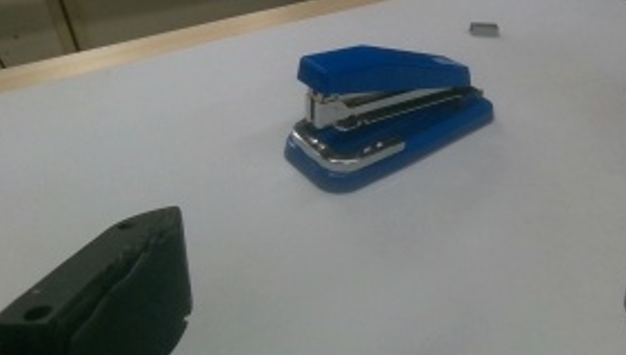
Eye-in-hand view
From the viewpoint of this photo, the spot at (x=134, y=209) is 247mm away.
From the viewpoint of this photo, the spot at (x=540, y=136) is 291mm away.
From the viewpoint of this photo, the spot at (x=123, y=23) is 1455mm away.
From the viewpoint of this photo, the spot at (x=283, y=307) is 195mm away.
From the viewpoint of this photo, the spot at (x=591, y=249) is 214mm away.
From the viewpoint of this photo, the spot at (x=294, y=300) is 198mm away.
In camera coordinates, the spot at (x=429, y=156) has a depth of 277mm.
